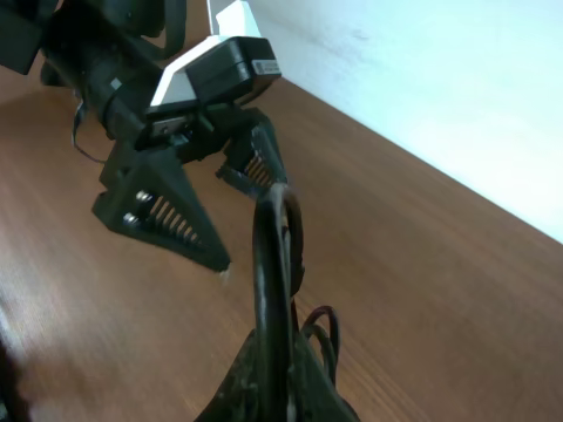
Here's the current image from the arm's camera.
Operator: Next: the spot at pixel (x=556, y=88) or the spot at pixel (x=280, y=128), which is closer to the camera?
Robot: the spot at pixel (x=556, y=88)
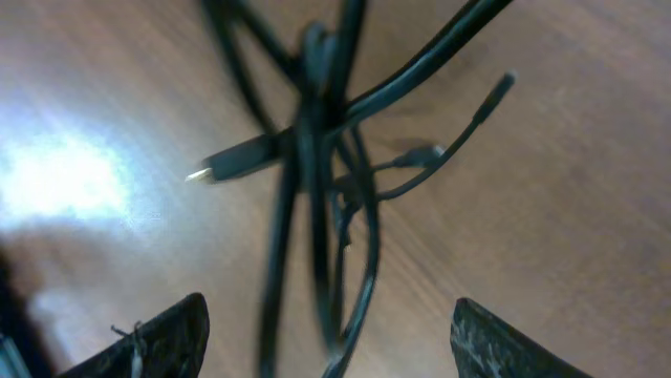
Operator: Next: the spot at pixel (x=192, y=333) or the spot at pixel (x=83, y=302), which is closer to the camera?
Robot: the spot at pixel (x=192, y=333)
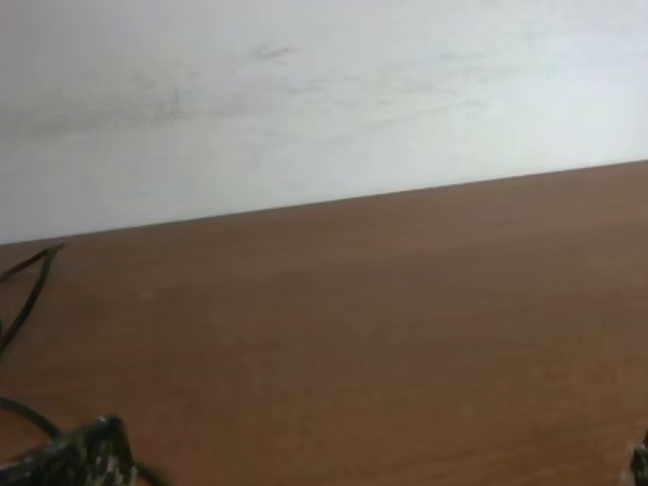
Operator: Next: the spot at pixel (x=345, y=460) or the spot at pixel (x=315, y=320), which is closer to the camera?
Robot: the spot at pixel (x=345, y=460)
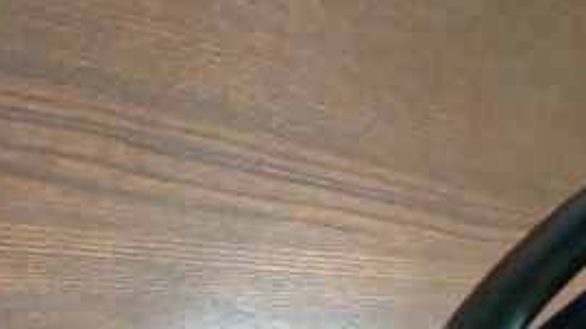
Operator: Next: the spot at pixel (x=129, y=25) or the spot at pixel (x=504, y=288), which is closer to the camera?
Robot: the spot at pixel (x=504, y=288)
